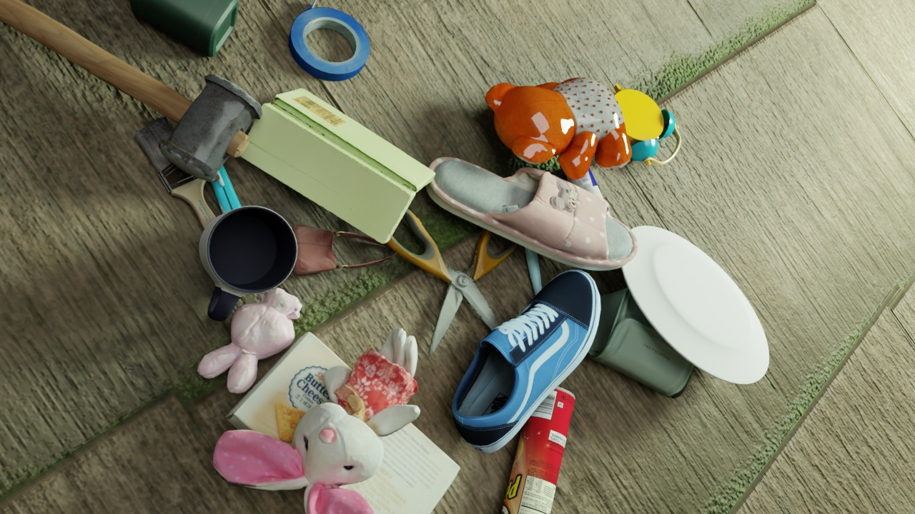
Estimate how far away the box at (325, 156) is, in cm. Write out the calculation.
Opposite edges: (261, 106), (413, 200)
Actual span across the line of sight ≈ 19.2 cm
Span in pixels = √((413 − 261)² + (200 − 106)²) = 179 px
Focal length ≈ 660 px
Depth = focal length × actual span / span in pixels = 660 × 19.2 / 179 = 70.8 cm
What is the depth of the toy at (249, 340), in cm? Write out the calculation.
Opposite edges: (294, 296), (228, 390)
Actual span across the line of sight ≈ 11.2 cm
Span in pixels = √((294 − 228)² + (390 − 296)²) = 115 px
Depth = focal length × actual span / span in pixels = 660 × 11.2 / 115 = 64.3 cm
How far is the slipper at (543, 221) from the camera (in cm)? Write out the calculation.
Opposite edges: (431, 163), (634, 255)
Actual span across the line of sight ≈ 26.6 cm
Span in pixels = √((634 − 431)² + (255 − 163)²) = 223 px
Depth = focal length × actual span / span in pixels = 660 × 26.6 / 223 = 78.7 cm
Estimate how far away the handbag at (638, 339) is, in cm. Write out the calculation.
Opposite edges: (599, 320), (694, 366)
Actual span across the line of sight ≈ 13.0 cm
Span in pixels = √((694 − 599)² + (366 − 320)²) = 106 px
Depth = focal length × actual span / span in pixels = 660 × 13.0 / 106 = 80.9 cm
